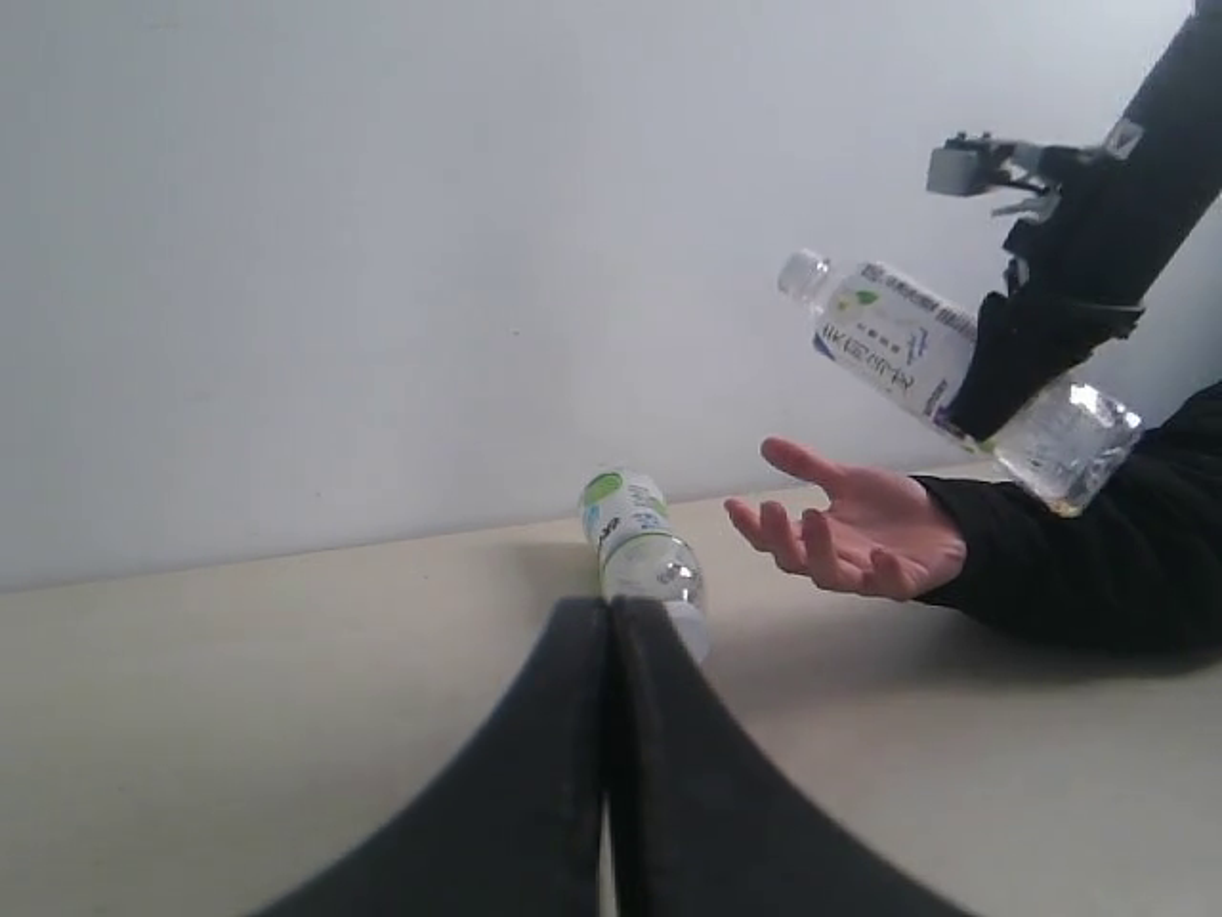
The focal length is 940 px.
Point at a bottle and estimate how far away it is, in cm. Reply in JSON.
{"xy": [913, 333], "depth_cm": 45.6}
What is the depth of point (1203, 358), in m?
1.122
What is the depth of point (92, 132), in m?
0.572
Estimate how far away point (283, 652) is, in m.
0.575
